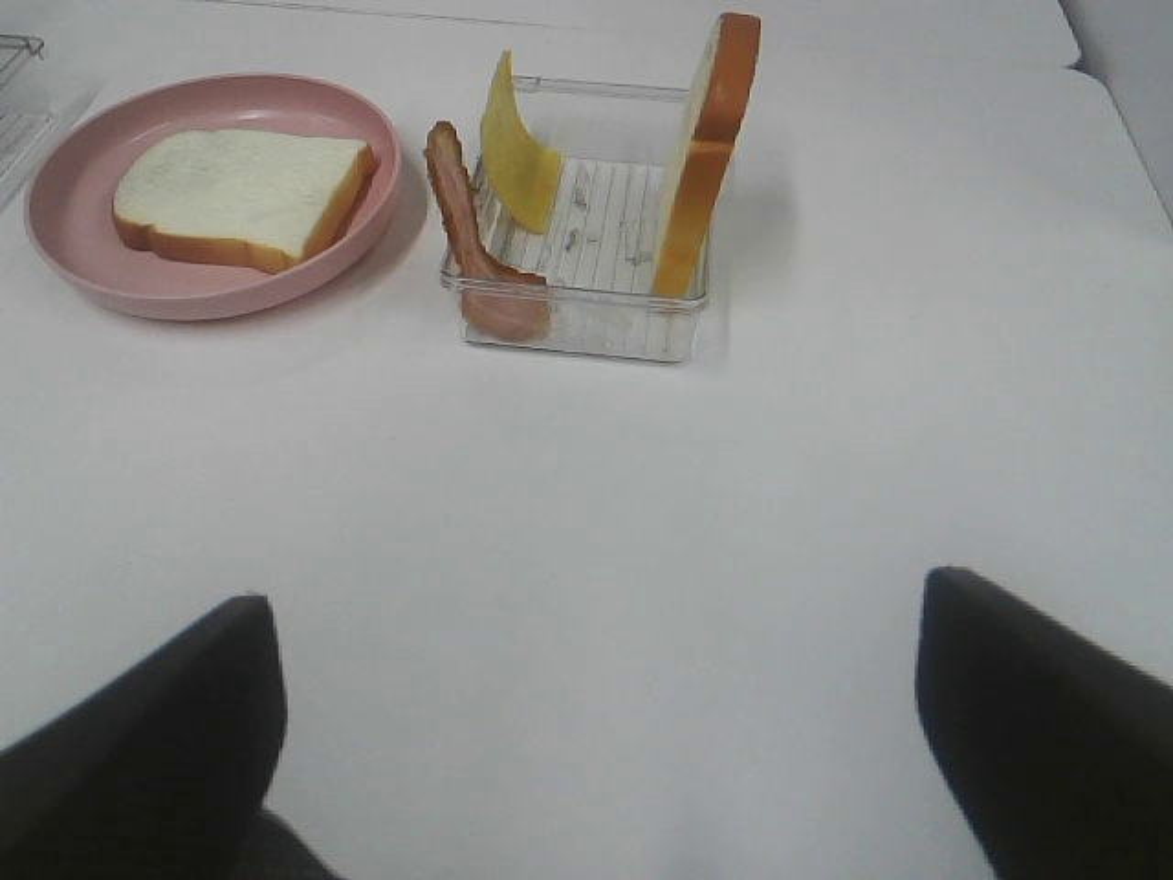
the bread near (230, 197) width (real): 5.0 inches
